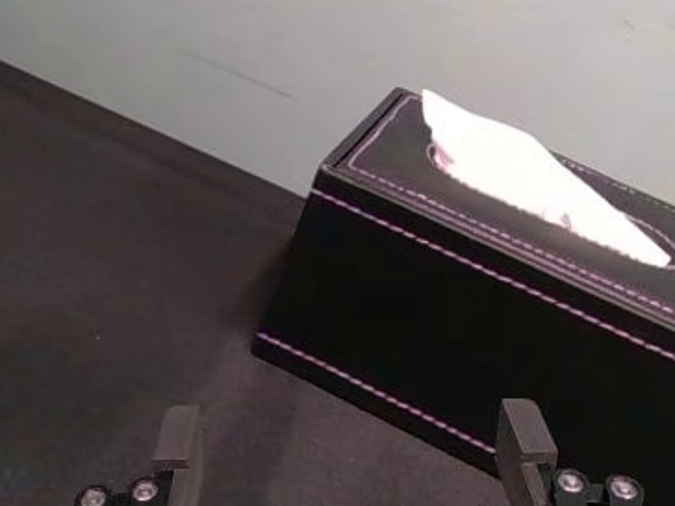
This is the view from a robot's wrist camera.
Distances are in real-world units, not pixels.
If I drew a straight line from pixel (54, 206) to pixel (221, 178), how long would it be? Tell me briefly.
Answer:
approx 104 mm
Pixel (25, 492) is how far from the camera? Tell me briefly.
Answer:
Roughly 230 mm from the viewpoint.
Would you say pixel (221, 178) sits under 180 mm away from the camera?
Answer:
no
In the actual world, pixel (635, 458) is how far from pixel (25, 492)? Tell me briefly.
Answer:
215 mm
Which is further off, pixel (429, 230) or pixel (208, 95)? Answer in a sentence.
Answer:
It would be pixel (208, 95).
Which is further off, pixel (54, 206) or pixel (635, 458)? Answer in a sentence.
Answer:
Pixel (54, 206) is the farther one.
